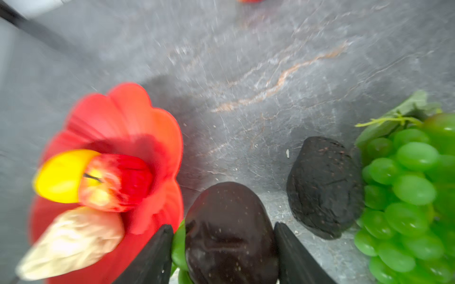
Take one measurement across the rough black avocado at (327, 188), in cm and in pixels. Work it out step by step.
Real size ≈ 7.1 cm
Endpoints: (308, 229), (346, 148)
Size in the image = √((346 - 308)² + (229 - 148)²) = 89 px
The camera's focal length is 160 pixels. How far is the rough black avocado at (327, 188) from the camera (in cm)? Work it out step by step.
Distance = focal length · real size / size in the image = 160 · 7.1 / 89 = 12.8 cm
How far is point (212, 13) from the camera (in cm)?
25.8
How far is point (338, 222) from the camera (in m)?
0.12
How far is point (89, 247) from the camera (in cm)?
18.3
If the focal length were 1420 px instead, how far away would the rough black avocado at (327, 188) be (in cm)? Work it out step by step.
Distance = focal length · real size / size in the image = 1420 · 7.1 / 89 = 113.3 cm
